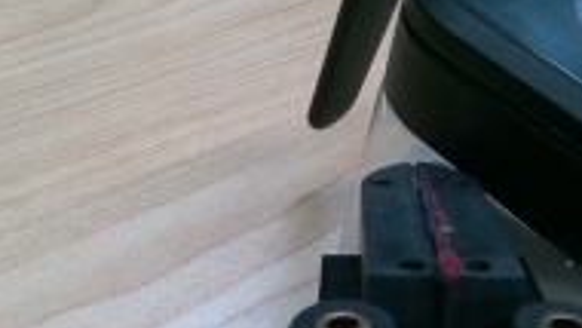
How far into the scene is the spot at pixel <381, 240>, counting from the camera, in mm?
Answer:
Approx. 81 mm
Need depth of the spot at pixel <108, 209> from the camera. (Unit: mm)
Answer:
Approx. 172 mm
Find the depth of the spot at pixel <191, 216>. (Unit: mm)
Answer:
Approx. 174 mm
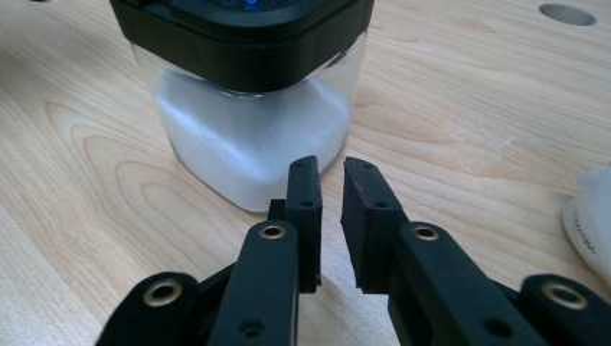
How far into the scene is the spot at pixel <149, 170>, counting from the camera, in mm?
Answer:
Approx. 154 mm
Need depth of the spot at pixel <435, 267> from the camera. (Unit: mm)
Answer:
Approx. 59 mm
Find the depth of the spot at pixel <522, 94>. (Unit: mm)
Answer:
Approx. 210 mm
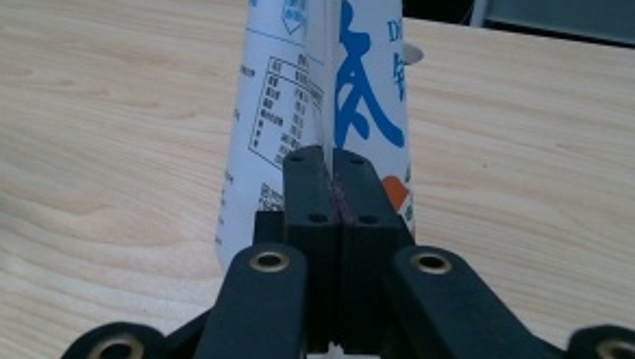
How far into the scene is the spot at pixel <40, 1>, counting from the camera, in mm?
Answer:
Approx. 513 mm
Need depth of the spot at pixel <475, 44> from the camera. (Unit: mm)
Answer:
Approx. 406 mm
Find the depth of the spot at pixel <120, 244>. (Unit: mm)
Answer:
Approx. 220 mm
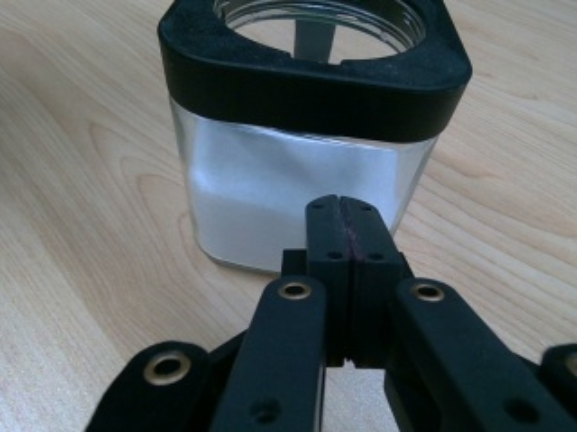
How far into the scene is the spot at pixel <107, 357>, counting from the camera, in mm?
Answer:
Approx. 120 mm
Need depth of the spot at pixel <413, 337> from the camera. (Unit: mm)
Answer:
Approx. 64 mm
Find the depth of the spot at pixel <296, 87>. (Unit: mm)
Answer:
Approx. 81 mm
